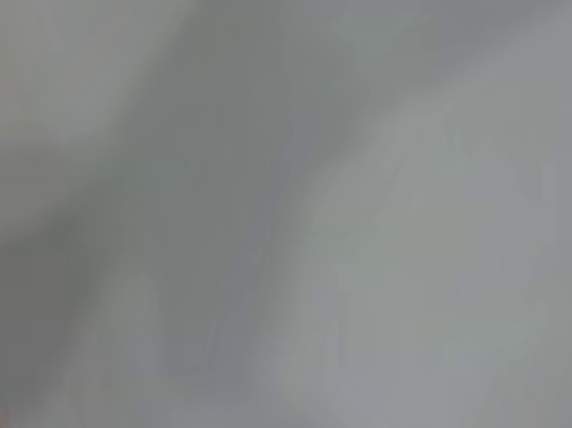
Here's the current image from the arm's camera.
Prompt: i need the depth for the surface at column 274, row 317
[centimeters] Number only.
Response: 31.6

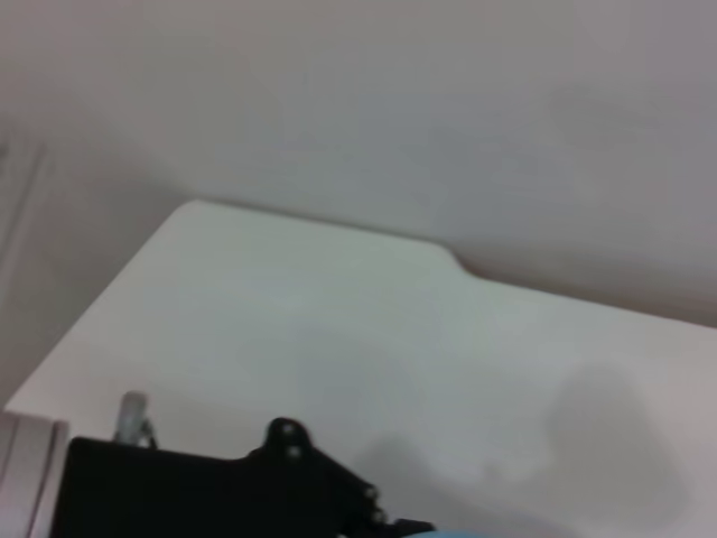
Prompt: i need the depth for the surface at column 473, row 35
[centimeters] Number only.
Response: 37.0

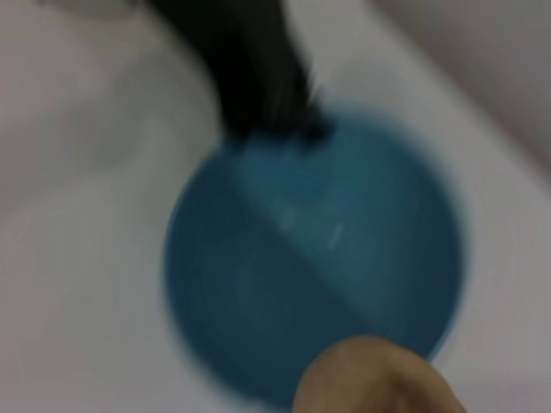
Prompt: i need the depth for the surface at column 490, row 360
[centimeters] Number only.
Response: 36.7

